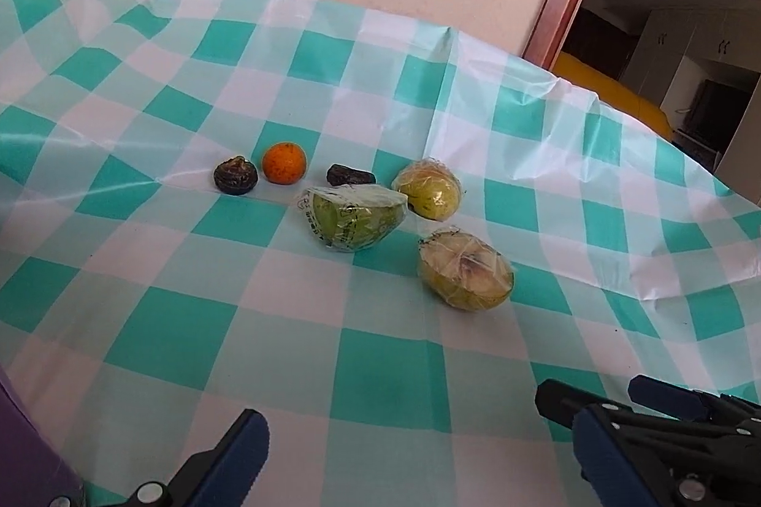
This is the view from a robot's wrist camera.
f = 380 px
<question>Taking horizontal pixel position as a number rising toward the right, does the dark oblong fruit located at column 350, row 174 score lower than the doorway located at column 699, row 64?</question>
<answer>yes</answer>
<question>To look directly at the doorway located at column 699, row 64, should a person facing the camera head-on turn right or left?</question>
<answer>left</answer>
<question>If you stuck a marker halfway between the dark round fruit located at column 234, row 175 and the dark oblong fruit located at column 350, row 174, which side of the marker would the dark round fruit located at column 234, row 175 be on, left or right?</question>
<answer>left</answer>
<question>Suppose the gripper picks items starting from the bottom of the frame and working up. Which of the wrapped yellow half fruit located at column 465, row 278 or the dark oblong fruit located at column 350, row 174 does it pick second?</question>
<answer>the dark oblong fruit</answer>
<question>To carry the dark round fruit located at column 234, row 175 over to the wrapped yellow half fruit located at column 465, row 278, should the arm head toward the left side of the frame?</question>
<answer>no</answer>
